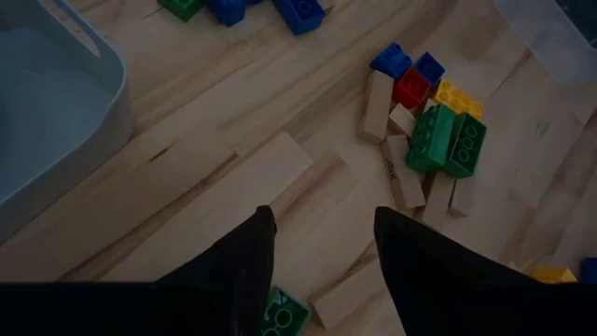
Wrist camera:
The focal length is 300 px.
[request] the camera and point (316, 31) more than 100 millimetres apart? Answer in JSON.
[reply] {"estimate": true}
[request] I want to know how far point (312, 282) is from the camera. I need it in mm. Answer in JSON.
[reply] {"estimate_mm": 263}
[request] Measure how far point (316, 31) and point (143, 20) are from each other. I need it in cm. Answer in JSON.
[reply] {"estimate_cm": 17.0}
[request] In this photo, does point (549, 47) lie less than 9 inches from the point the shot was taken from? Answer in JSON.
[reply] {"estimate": false}
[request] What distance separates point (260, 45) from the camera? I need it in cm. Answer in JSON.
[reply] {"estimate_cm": 30.2}
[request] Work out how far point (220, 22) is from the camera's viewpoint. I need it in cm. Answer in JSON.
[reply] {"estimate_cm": 29.3}
